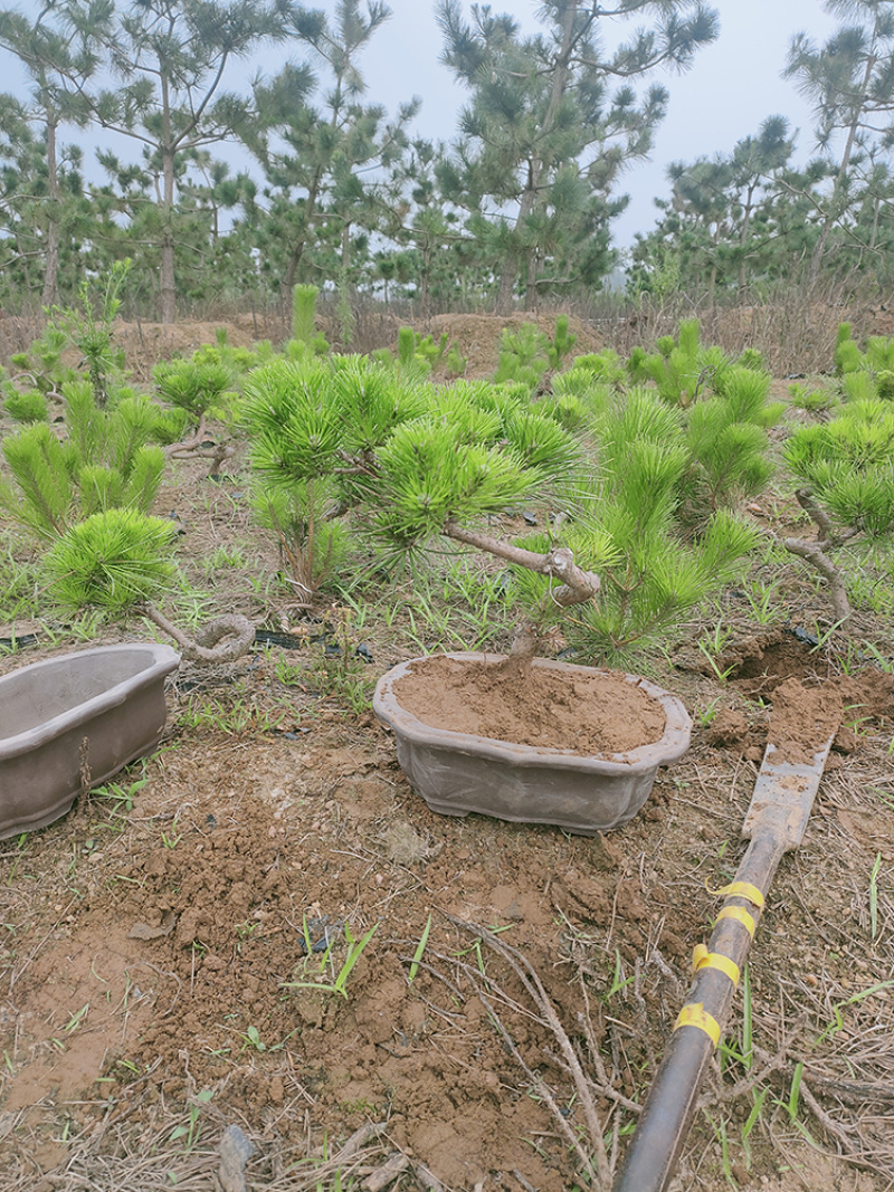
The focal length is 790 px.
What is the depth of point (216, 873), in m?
0.939
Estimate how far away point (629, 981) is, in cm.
83.3
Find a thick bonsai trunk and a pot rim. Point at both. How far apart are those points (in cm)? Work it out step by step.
Thick bonsai trunk: at (538, 563), depth ≈ 88.0 cm
Pot rim: at (535, 753), depth ≈ 91.1 cm
Offset across the image ≈ 21.8 cm
Depth offset = 91.1 - 88.0 = 3.1 cm
Total distance = sqrt(offset across the image^2 + depth offset^2) = sqrt(21.8^2 + 3.1^2) = 22.0 cm
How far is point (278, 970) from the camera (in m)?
0.852
